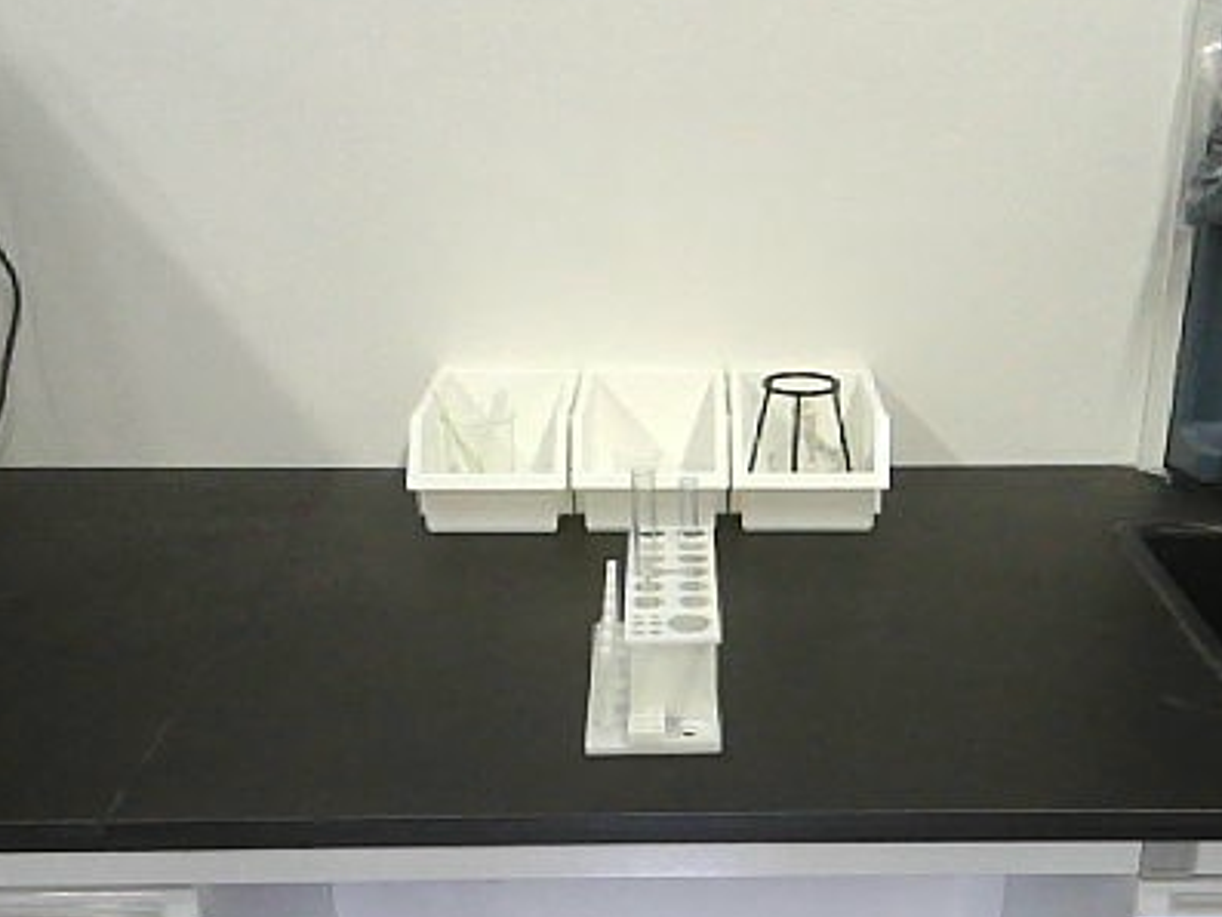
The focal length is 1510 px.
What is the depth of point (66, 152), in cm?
156.7
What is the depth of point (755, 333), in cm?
163.1
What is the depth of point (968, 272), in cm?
160.2
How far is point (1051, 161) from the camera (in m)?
1.565
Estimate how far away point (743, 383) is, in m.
1.633
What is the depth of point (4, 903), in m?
1.087
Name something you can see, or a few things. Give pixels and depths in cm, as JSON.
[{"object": "clear glass beaker", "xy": [475, 432], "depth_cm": 162.6}, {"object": "clear glass flask", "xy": [801, 432], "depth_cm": 160.3}, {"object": "white test tube rack", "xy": [657, 656], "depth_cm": 109.2}, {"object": "black wire tripod stand", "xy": [798, 395], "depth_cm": 162.9}]
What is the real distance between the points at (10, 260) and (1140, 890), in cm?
131.9
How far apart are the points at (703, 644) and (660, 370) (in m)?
0.637
